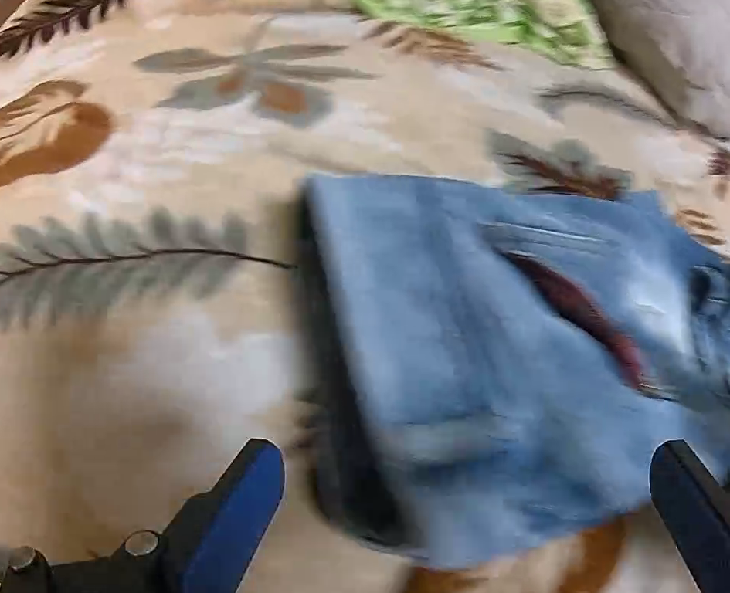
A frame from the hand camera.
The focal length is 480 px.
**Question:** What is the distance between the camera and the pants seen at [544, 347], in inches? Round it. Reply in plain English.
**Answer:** The pants seen at [544, 347] sits 7 inches from the camera.

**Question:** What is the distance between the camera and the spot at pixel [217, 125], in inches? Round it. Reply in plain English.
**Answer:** The spot at pixel [217, 125] sits 11 inches from the camera.

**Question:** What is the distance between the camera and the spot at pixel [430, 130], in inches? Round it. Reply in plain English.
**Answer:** The spot at pixel [430, 130] sits 13 inches from the camera.

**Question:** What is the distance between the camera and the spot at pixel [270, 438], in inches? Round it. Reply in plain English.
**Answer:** The spot at pixel [270, 438] sits 8 inches from the camera.

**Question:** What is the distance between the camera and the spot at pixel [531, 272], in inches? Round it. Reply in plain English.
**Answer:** The spot at pixel [531, 272] sits 8 inches from the camera.

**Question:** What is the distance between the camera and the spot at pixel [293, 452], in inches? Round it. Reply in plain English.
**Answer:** The spot at pixel [293, 452] sits 8 inches from the camera.

